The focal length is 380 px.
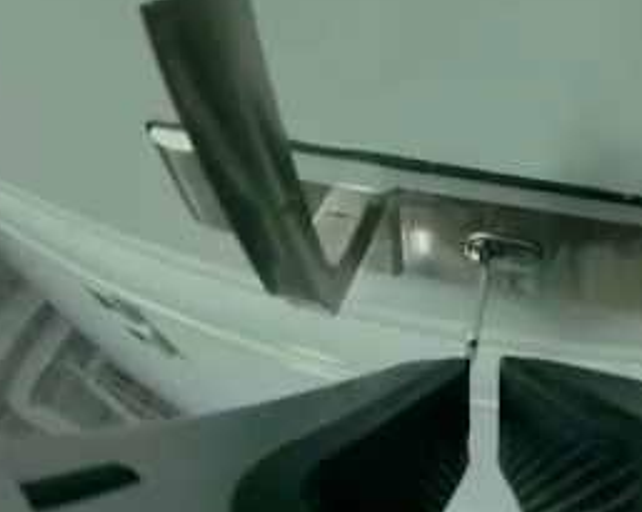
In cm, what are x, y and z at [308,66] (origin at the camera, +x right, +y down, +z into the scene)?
(-0.7, -6.0, 11.7)

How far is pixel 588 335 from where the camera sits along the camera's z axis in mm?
167

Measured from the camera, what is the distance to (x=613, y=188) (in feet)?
0.32

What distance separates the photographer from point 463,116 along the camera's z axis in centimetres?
10.4

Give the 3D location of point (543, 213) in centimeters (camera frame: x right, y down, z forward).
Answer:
(7.8, -1.3, 11.8)

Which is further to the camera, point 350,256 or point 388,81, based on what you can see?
point 350,256

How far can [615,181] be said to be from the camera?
0.09 m

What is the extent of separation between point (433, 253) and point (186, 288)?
0.754 feet

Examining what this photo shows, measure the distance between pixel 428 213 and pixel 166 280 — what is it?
259 millimetres

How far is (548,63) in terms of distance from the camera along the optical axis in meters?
0.08

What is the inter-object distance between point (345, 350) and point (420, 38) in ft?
0.77

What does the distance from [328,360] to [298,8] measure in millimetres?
257

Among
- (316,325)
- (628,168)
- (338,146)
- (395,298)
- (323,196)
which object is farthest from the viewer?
(316,325)

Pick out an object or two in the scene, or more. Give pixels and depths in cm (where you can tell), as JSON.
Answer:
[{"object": "metal lock plate", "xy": [630, 251], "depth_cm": 11.2}, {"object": "lever handle", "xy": [243, 128]}, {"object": "keyhole", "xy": [498, 251], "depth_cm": 14.4}]

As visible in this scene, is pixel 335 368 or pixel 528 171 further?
pixel 335 368

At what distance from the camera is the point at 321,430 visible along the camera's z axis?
0.08 metres

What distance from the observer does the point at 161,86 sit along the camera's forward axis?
0.16m

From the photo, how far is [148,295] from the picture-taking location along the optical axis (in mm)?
383
